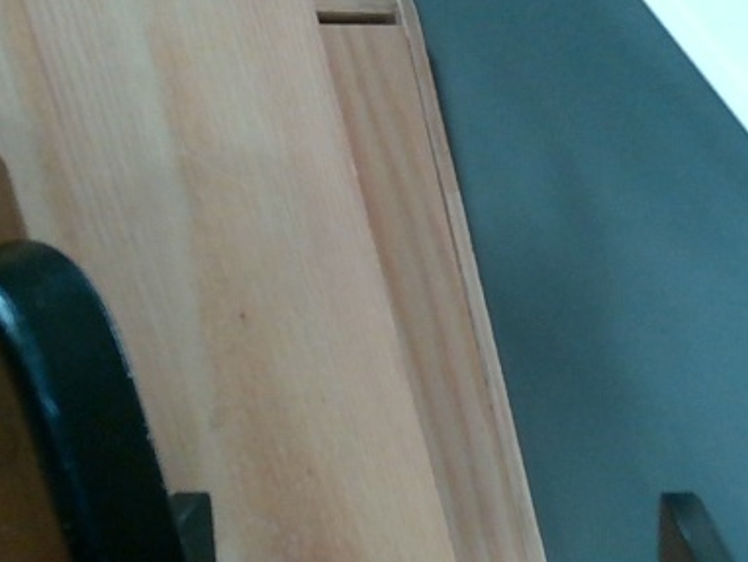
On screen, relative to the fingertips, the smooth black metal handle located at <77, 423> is higher.
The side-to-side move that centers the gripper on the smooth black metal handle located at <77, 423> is 45 mm to the left.
